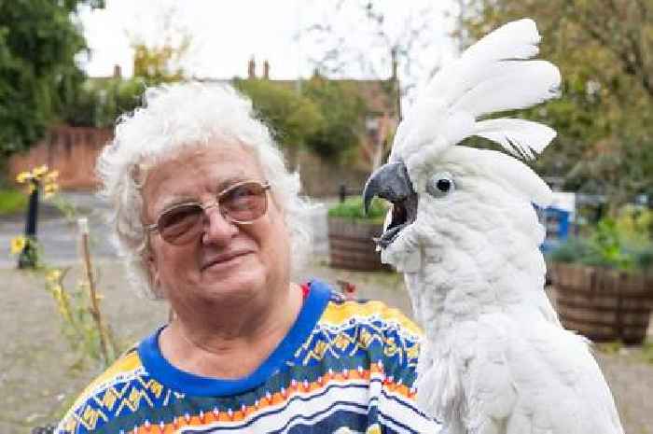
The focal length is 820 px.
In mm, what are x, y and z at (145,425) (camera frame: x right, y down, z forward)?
(-378, 433, 1703)

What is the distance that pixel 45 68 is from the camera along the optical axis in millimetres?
16344

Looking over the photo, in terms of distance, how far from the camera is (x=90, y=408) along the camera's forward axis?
1.73 m

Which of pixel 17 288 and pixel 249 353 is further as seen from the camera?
pixel 17 288

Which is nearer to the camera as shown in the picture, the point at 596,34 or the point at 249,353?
the point at 249,353

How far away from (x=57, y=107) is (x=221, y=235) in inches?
725

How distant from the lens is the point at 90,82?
84.6 ft

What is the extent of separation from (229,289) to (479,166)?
0.66 meters

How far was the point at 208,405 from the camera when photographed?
1.70m

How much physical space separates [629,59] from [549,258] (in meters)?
1.93

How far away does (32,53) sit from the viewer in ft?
52.4

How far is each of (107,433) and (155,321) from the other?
5.23m

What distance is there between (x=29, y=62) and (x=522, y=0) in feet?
37.9

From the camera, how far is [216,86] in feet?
6.35

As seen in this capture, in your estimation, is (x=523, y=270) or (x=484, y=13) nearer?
(x=523, y=270)

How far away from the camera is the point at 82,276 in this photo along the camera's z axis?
829 cm

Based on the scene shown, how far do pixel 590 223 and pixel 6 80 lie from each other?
11.4 meters

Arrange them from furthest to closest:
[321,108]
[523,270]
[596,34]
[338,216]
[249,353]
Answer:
[321,108]
[338,216]
[596,34]
[249,353]
[523,270]

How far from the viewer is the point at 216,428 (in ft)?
5.53

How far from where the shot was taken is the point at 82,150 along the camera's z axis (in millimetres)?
25094

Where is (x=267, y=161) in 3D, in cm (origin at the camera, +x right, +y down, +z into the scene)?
(-13, -13, 183)

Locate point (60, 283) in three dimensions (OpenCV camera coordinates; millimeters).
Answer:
(-1173, 292, 3605)

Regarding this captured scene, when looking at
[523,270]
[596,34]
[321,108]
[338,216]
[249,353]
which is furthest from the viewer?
[321,108]
